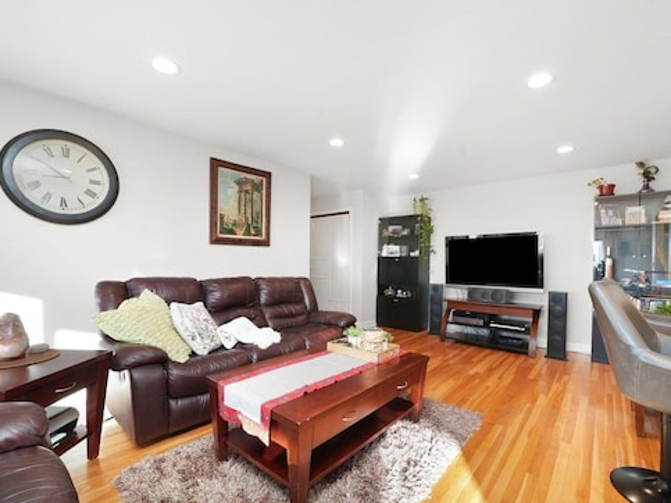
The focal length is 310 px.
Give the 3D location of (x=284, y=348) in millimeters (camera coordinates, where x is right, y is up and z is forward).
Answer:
(-408, -794, 2531)

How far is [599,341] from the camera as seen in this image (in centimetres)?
328

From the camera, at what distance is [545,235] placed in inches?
157

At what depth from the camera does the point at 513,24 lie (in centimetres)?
152

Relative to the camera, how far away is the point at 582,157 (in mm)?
3321

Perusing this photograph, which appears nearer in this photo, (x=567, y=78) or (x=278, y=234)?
(x=567, y=78)

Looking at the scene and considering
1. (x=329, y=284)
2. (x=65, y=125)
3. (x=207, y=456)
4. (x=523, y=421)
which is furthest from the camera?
(x=329, y=284)

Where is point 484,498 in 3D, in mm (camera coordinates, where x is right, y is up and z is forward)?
(709, -1173, 1398)

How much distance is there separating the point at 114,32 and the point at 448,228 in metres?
4.34

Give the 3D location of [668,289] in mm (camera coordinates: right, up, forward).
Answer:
(3434, -399, 3019)

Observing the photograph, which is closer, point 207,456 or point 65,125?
point 207,456

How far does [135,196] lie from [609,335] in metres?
3.32

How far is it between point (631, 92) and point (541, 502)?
8.44ft

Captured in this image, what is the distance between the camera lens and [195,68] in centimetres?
201

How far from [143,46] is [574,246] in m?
4.63

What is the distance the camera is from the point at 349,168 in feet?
13.2

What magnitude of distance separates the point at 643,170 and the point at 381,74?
11.1 feet

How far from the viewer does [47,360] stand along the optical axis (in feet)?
5.27

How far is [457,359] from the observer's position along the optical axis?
3447 mm

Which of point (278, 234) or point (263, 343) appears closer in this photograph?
point (263, 343)

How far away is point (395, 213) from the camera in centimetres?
552

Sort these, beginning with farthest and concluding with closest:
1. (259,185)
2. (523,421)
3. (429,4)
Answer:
(259,185) → (523,421) → (429,4)

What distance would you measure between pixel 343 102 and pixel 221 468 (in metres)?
2.44
